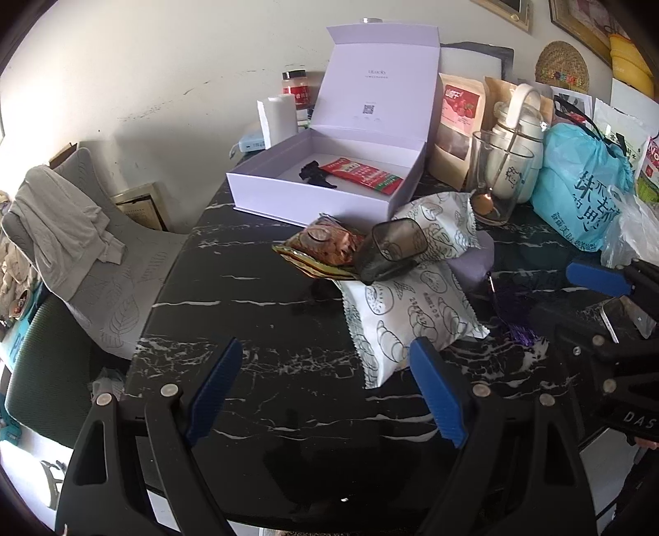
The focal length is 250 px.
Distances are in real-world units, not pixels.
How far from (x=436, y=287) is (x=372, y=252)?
6.2 centimetres

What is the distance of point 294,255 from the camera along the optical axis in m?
0.239

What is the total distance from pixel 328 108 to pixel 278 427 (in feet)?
1.847

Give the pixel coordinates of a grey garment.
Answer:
[66,219]

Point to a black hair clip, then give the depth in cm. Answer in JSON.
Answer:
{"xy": [315, 173], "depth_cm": 41.5}

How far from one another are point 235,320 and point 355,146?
41.5cm

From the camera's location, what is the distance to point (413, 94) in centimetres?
39.6

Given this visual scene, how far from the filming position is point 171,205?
924mm

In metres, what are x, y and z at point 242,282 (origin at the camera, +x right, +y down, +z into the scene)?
(-0.098, 0.017, 0.284)

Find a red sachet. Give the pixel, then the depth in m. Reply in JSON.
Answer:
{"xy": [363, 175], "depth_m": 0.416}

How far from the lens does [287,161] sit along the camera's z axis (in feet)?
1.536

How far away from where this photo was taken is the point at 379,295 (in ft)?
0.639

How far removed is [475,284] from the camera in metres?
0.229

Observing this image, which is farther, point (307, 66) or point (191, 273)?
point (307, 66)

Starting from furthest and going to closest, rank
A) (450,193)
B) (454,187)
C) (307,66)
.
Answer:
(307,66) > (454,187) > (450,193)

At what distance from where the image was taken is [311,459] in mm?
153

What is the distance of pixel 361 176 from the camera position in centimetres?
41.4

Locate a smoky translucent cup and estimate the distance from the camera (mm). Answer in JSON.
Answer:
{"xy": [391, 252], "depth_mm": 195}

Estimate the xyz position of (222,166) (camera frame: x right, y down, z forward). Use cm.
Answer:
(-37.9, -36.7, 81.6)

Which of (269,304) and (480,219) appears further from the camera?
(480,219)

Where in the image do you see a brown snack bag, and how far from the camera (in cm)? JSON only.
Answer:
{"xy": [325, 245], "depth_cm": 24.9}

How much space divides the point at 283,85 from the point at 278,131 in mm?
242
